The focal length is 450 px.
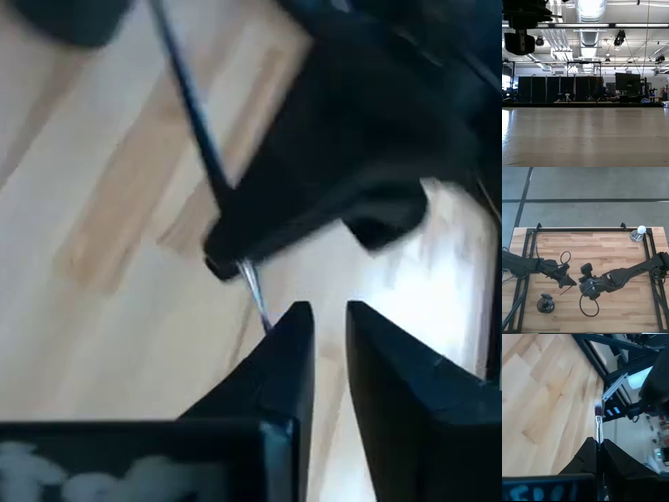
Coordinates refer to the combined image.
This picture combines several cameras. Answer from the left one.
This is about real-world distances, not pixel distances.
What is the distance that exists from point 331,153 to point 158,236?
0.715 ft

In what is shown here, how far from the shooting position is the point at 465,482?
0.05m

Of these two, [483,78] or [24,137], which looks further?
[24,137]

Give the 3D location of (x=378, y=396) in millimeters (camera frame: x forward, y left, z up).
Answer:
(79, -23, -26)

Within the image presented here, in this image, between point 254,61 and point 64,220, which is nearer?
point 64,220

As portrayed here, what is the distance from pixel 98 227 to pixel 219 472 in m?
0.29

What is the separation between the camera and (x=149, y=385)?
0.31m

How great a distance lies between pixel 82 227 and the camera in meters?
0.30

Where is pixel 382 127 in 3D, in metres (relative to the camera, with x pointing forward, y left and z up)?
(0.131, -0.039, 0.037)

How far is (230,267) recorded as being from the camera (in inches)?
5.49

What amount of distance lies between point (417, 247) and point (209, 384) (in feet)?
0.97

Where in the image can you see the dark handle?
(186, 96)

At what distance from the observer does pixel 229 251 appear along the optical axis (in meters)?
0.14

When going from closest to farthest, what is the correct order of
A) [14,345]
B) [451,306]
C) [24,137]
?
[14,345], [24,137], [451,306]

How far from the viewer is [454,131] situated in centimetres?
11.8

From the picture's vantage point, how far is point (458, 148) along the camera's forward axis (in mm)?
122

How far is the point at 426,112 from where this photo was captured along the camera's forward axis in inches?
4.67

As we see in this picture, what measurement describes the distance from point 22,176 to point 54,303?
0.08m
